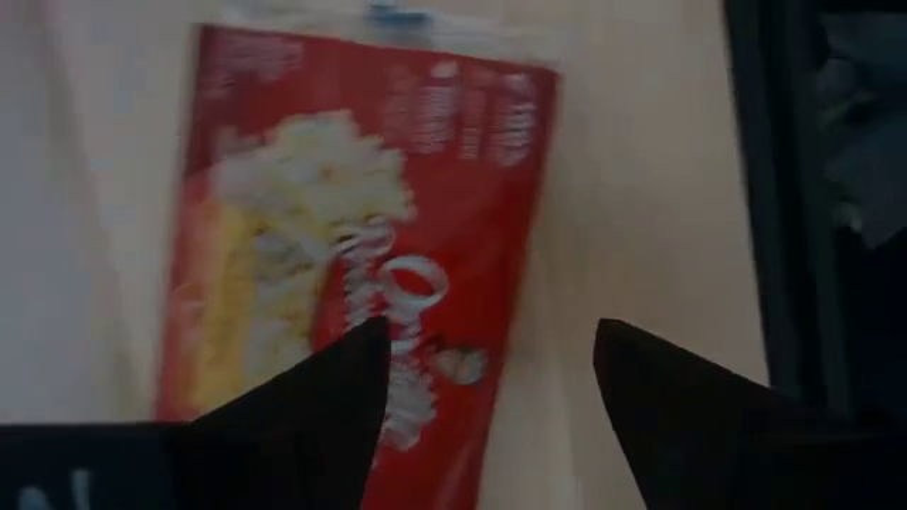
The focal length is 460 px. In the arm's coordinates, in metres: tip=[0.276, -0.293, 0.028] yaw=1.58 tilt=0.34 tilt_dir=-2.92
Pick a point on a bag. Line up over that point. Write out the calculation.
Bag: at (355, 225)
Going straight down, the gripper lands at: (498, 325)
Gap right in the picture: about -0.039 m
Gap up in the picture: about 0.027 m
Picture right, in the arm's axes = (cos(yaw), sin(yaw)) = (cos(1.58), sin(1.58)) = (-0.009, 1.000)
Picture up, in the arm's axes = (-sin(yaw), cos(yaw)) = (-1.000, -0.009)
Move = gap right * picture right + gap up * picture up = -0.039 * (-0.009, 1.000) + 0.027 * (-1.000, -0.009) = (-0.027, -0.039) m
New position = tip + move = (0.276, -0.293) + (-0.027, -0.039) = (0.249, -0.332) m
Distance to move = sqrt((-0.027)^2 + (-0.039)^2) = 0.047 m
Lined up already (within 0.02 m)? 0.047 >= 0.02, so no
